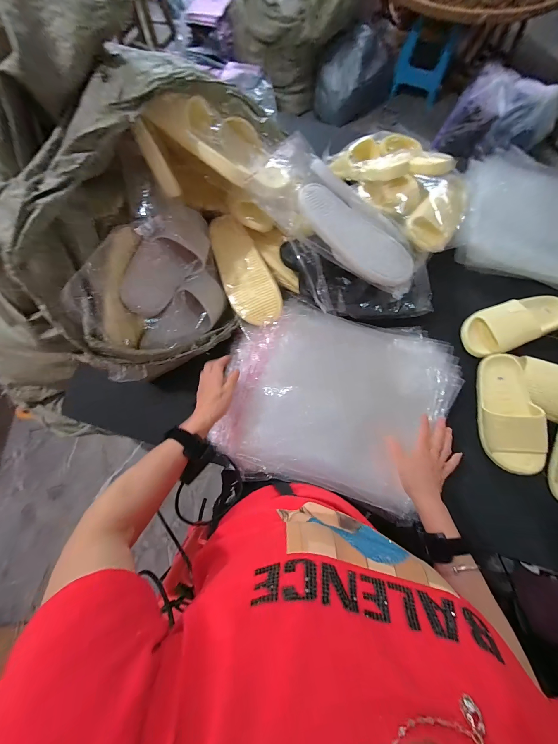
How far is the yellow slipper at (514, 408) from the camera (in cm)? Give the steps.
Edges: (507, 354), (516, 474)
Actual size parallel to the image plane ≈ 25.3 cm
Size in pixels = √((516 - 507)² + (474 - 354)²) = 120 px
Focal length ≈ 270 px
Distance from the camera = focal length × actual size / size in pixels = 270 × 25.3 / 120 = 56.9 cm
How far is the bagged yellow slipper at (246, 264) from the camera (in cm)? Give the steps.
Edges: (215, 218), (268, 324)
Actual size parallel to the image plane ≈ 25.8 cm
Size in pixels = √((268 - 215)² + (324 - 218)²) = 119 px
Distance from the camera = focal length × actual size / size in pixels = 270 × 25.8 / 119 = 58.5 cm
